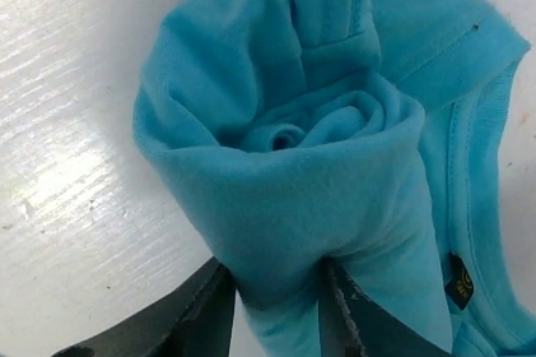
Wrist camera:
Q1. Is the teal cloth at x=325, y=94 located on the left relative to the gripper in this image? True or false?
A1. false

Q2. The teal cloth at x=325, y=94: still ahead of the fingertips after they advance 22 mm in the direction they face? True or false?
A2. true

